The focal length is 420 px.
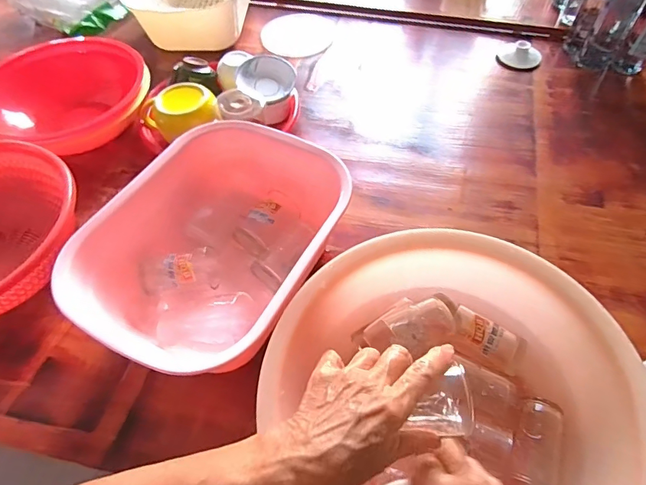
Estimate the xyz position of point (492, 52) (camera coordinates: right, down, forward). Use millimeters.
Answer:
(328, -365, 791)

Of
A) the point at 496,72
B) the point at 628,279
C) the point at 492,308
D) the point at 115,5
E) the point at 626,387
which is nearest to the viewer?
the point at 626,387

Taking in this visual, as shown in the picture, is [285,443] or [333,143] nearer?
[285,443]

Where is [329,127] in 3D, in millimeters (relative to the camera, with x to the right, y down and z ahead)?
(13, -190, 689)

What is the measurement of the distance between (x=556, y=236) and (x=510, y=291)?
0.552 feet

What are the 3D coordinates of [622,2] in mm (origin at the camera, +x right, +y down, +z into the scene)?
(501, -401, 677)

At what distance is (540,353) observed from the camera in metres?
0.422

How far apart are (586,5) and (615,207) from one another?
0.401 metres

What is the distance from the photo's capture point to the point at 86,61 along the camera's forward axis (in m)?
0.702

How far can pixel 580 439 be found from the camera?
1.216 ft

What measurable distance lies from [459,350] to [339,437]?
0.696 feet

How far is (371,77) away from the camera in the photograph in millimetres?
775

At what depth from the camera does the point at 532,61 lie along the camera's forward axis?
30.06 inches

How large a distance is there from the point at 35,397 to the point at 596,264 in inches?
26.95

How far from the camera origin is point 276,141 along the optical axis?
0.546 metres

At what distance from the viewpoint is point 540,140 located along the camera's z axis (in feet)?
2.103

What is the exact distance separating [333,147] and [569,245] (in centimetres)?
36.6

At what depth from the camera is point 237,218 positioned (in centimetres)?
53.9

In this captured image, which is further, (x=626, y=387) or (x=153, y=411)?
(x=153, y=411)

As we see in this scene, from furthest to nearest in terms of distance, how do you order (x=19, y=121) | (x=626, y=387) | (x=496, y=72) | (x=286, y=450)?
(x=496, y=72)
(x=19, y=121)
(x=626, y=387)
(x=286, y=450)

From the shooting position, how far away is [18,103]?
27.62 inches

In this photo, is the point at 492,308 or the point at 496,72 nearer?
the point at 492,308

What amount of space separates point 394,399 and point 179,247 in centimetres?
36.5
